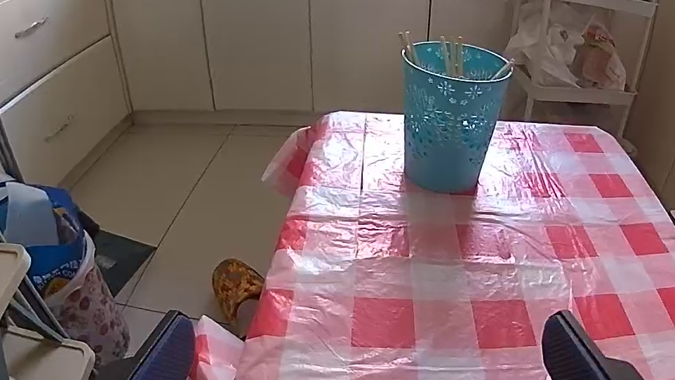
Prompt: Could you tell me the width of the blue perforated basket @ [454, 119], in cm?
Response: Close to 11.0 centimeters.

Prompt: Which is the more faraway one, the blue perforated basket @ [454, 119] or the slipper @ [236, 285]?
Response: The slipper.

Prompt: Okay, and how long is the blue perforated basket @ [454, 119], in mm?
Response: It comes to about 199 millimeters.

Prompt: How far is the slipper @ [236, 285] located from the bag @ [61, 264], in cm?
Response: ~36.3 centimeters

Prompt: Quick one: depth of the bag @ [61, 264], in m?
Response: Estimated at 0.581 meters.

